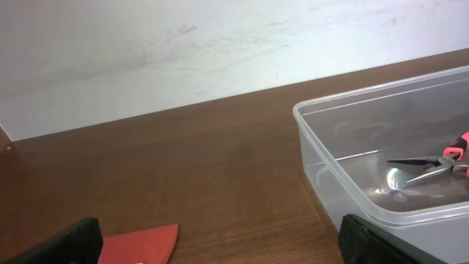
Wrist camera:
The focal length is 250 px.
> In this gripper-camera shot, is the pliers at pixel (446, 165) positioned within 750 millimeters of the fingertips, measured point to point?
Yes
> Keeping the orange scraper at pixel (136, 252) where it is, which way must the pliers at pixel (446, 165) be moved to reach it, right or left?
Left
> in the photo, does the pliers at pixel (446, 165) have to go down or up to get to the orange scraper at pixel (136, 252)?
Down
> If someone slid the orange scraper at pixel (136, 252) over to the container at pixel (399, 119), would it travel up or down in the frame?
Up
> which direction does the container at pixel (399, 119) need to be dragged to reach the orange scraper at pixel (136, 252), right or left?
Left
